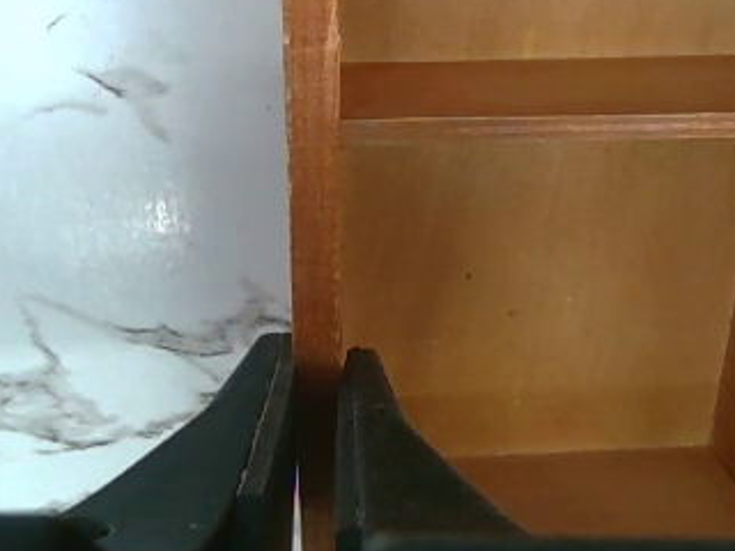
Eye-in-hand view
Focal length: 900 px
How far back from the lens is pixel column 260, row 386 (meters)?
Approx. 0.118 meters.

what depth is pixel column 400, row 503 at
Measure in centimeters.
Approx. 8.2 centimeters.

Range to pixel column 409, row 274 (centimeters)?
Approx. 16.9 centimeters.

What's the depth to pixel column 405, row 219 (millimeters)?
Approx. 165 millimeters.

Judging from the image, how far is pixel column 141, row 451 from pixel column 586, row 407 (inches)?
Approx. 3.7 inches.

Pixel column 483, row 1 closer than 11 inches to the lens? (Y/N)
Y.

